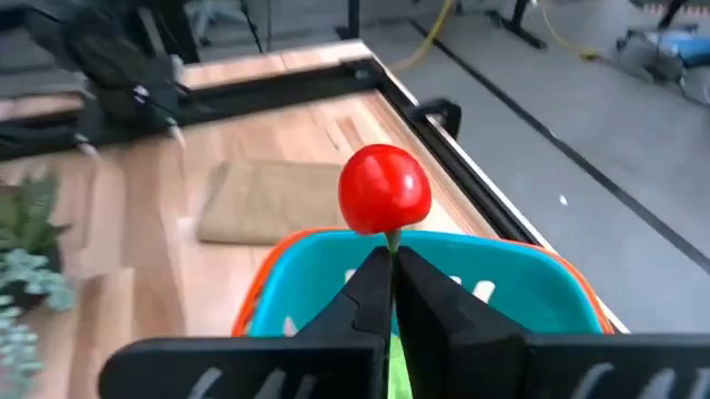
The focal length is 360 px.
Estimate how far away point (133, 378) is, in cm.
3.6
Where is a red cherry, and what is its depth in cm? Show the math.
Pixel: (383, 186)
Edge pixels: (339, 203), (424, 172)
Size in pixels = sqrt((424 - 339)^2 + (203 - 172)^2) = 90 px
Actual size ≈ 2.7 cm
Distance from the camera = focal length * actual size / size in pixels = 360 * 2.7 / 90 = 10.8 cm
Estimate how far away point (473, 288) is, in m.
0.29
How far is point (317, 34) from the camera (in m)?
2.75
